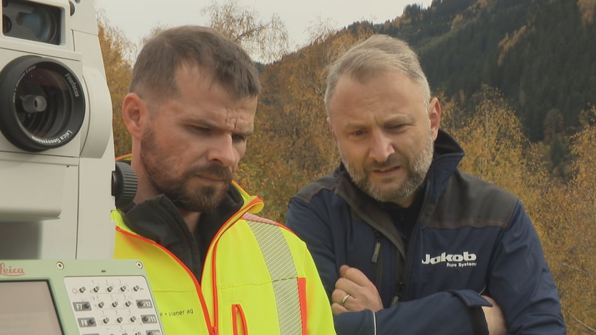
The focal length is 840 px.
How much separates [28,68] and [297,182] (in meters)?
33.8

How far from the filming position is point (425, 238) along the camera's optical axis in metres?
3.40

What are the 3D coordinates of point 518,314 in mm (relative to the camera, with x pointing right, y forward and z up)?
(859, 3275, -576)

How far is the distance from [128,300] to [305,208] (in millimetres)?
1850

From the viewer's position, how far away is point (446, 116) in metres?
56.9

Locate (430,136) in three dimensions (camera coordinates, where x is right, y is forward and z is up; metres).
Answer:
(0.56, 3.53, 0.13)

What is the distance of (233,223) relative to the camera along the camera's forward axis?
273 centimetres

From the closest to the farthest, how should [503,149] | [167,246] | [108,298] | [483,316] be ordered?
[108,298] → [167,246] → [483,316] → [503,149]

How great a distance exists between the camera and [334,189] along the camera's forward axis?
3.57 m

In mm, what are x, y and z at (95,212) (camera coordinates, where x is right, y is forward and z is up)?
(-456, 1895, -102)

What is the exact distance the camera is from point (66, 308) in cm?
164

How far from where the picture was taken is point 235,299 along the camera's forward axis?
104 inches

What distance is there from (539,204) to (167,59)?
159 feet

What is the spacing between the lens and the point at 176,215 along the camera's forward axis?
2609 mm

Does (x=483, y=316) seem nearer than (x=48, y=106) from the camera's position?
No

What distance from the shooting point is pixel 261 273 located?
2807mm

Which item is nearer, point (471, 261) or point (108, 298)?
point (108, 298)

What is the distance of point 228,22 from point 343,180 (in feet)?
101

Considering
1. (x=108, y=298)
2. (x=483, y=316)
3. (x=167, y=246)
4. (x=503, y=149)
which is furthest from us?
(x=503, y=149)

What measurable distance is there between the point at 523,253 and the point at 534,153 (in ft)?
200

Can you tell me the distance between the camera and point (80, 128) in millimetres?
1733

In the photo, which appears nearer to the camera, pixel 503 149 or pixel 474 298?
pixel 474 298

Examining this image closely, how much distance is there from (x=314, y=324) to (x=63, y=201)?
1.27 meters
